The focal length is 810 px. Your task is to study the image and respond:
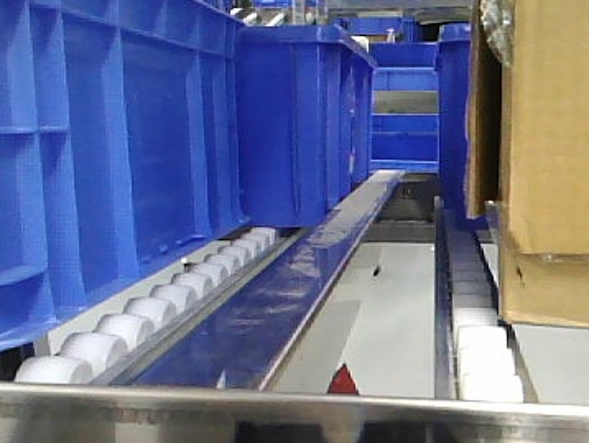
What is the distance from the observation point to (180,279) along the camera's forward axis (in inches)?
19.06

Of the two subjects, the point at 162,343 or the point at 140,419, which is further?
the point at 162,343

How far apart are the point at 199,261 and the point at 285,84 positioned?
0.633ft

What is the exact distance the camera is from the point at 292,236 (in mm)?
688

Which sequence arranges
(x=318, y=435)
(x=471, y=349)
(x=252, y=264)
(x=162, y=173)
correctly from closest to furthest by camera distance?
(x=318, y=435)
(x=471, y=349)
(x=162, y=173)
(x=252, y=264)

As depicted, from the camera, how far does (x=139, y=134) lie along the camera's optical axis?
1.457 ft

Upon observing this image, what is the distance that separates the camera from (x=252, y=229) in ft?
2.220

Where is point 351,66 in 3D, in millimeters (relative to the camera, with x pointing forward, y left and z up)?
(815, -57, 154)

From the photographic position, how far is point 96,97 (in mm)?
387

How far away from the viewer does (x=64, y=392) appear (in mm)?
213

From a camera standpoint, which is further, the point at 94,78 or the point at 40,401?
the point at 94,78

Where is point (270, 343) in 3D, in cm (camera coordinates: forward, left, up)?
(36.3, 1.1, -5.5)

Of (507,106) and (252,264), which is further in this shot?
(252,264)

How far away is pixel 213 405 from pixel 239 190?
1.576ft

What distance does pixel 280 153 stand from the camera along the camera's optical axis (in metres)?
0.679

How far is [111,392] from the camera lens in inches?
8.28

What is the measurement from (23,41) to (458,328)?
0.217m

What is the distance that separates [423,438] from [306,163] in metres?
0.587

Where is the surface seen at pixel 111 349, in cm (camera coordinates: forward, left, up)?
(35.0, 7.8, -5.5)

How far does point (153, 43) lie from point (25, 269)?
18.7 centimetres

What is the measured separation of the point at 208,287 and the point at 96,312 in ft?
0.354

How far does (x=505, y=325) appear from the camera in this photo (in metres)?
0.381

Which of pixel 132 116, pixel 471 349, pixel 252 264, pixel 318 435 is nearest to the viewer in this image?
pixel 318 435
